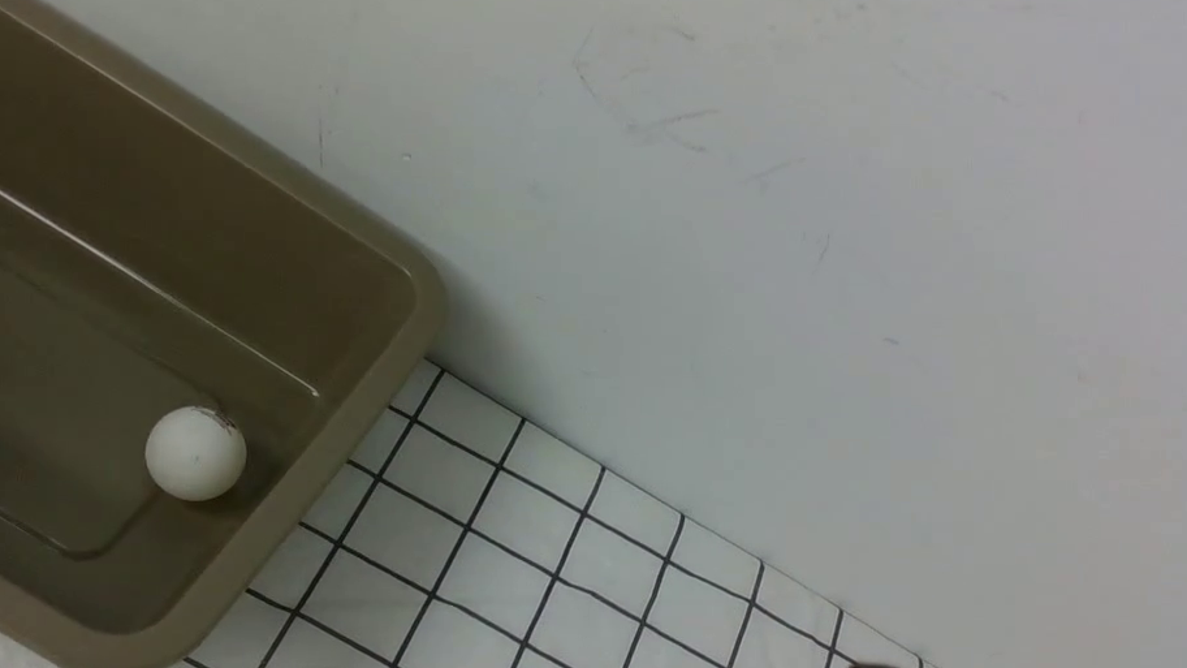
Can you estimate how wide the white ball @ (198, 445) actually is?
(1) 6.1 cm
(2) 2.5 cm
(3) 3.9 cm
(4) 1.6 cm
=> 3
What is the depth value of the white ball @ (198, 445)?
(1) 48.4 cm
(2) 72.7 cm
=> 1
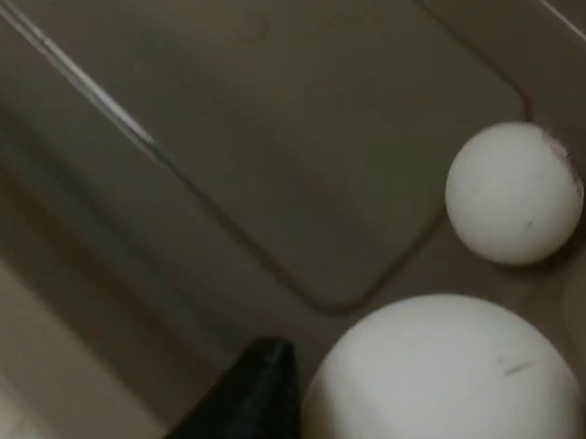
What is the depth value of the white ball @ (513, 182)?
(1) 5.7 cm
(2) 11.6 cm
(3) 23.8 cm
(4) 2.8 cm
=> 3
